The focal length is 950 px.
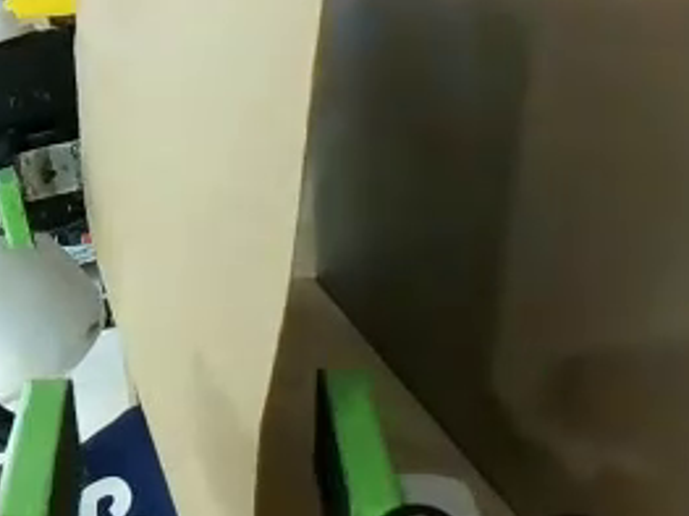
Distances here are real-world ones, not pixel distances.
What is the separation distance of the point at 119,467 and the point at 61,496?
23.2 centimetres

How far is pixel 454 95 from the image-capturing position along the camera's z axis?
0.244 metres

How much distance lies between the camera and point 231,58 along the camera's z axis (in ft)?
0.510

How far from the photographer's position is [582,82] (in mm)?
186

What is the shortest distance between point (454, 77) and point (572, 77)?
57 mm

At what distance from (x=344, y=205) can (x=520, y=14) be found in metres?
0.158

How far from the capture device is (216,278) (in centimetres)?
17.3

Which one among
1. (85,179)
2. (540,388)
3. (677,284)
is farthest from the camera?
(85,179)

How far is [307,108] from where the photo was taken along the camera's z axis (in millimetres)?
121

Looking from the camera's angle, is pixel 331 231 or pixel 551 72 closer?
pixel 551 72

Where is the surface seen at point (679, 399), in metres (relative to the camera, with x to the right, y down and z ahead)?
(0.064, 0.027, 0.173)

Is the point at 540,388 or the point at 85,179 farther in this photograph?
the point at 85,179

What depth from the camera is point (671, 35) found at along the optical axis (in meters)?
0.155

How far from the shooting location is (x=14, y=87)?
38.5 centimetres

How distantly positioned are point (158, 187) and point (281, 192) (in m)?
0.101

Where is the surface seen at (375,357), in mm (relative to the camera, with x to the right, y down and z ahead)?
(11, 35, 333)

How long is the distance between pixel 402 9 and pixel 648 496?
0.149 metres

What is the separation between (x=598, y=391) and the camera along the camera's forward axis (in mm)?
202

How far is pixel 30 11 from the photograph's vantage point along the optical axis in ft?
5.162

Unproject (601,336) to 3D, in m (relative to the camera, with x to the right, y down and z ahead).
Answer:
(0.055, 0.017, 0.197)

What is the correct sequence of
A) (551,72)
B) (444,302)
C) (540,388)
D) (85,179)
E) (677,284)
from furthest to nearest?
(85,179)
(444,302)
(540,388)
(551,72)
(677,284)

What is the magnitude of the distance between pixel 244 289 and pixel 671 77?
0.269ft
